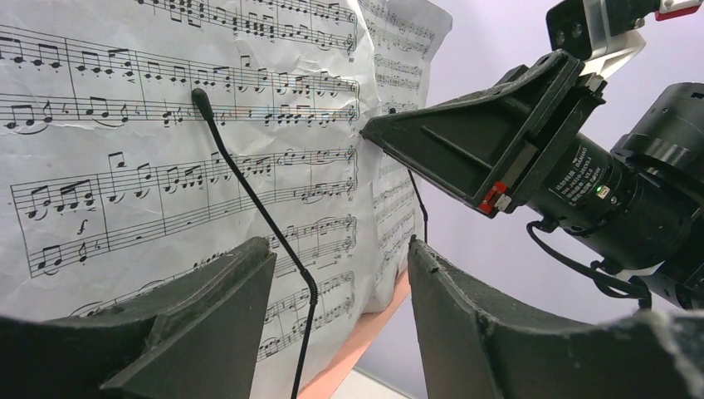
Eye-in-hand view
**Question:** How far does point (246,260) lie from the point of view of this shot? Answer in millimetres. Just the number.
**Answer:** 115

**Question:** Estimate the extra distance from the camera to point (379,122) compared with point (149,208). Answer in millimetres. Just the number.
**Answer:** 85

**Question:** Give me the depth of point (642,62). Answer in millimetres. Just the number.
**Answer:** 563

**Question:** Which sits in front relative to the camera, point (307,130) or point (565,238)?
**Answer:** point (307,130)

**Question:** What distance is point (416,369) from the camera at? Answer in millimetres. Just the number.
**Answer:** 864

